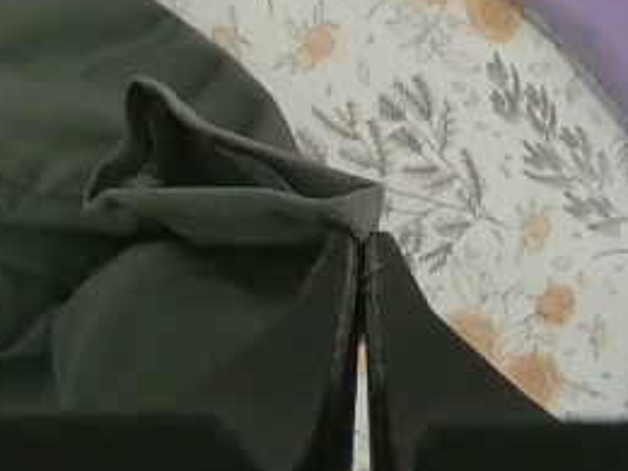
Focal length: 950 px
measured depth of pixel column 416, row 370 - 9.2 cm
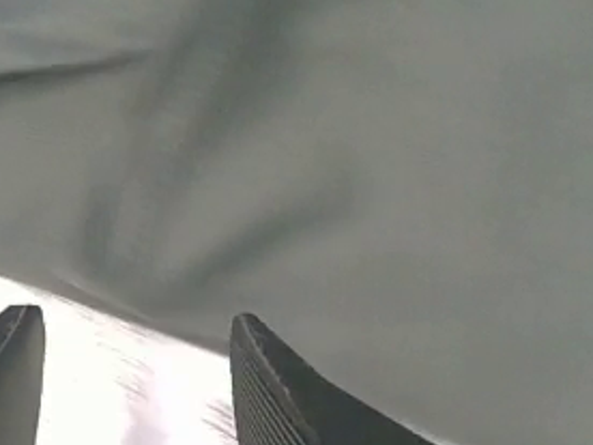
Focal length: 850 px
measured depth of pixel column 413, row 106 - 21.2 cm
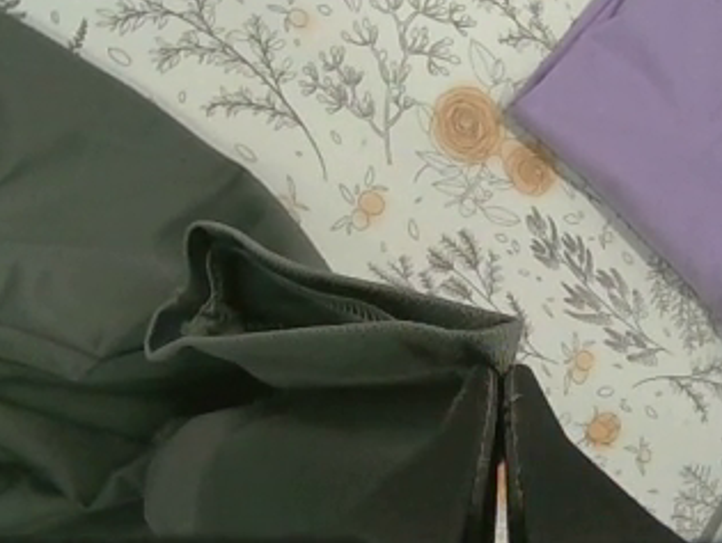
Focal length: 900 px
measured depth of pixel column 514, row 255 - 45.7 cm
